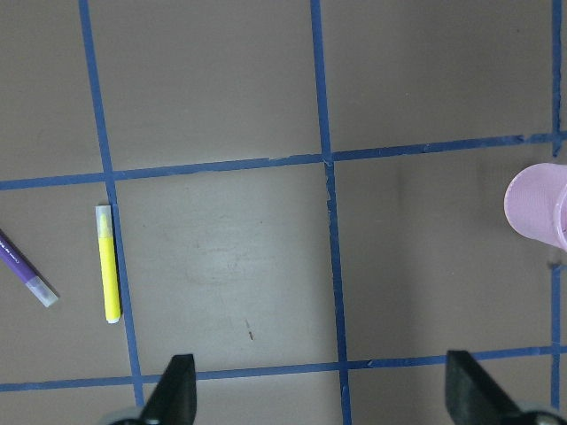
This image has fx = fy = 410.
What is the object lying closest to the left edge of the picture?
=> A purple, pen-shaped stick with a pale end
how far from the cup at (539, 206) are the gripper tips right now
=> 31.6 centimetres.
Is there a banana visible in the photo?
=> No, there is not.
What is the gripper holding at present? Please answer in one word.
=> Nothing
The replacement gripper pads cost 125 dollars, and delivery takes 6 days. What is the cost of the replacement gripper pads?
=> 125 dollars
